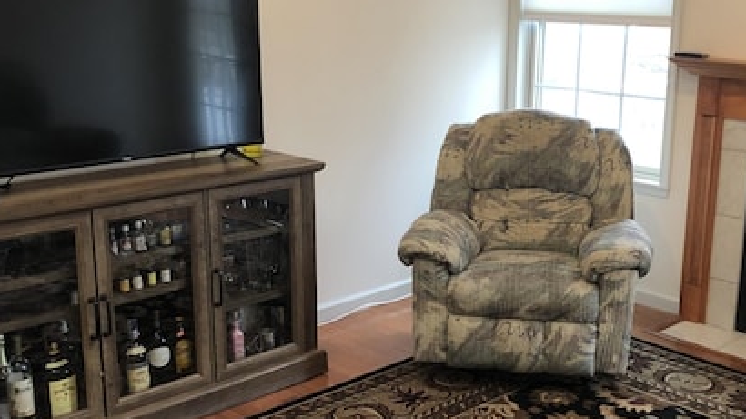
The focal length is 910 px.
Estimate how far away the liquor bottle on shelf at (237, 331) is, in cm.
343.6
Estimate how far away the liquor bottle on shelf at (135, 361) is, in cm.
311.7
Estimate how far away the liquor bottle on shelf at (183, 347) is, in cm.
326.4
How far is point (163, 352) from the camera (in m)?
3.203
